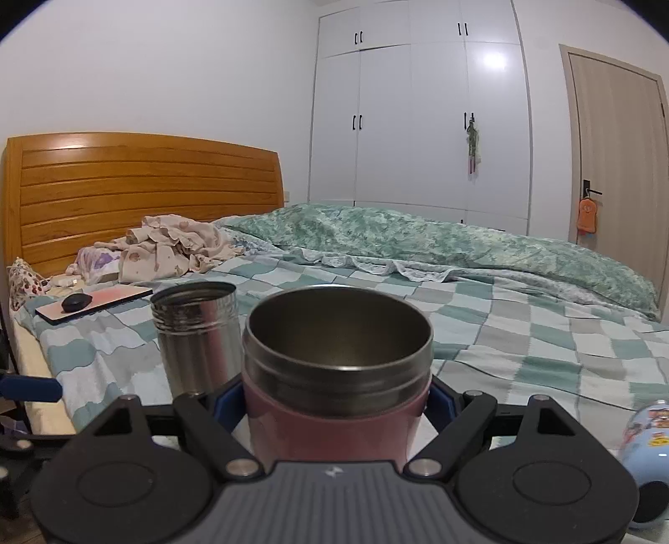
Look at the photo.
Of the wooden headboard located at (146,197) and pixel (186,251), which has the smaller depth? If something is missing from the image, reply 'absent'.

pixel (186,251)

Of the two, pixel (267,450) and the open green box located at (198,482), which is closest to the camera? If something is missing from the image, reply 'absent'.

absent

What's the spatial distance between pixel (441,163) and pixel (495,75)? (Unit: cm) Just the number.

83.5

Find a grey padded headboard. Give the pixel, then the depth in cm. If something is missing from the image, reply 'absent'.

absent

Point to a pink cup. If something is missing from the image, reply 'absent'.

(330,423)

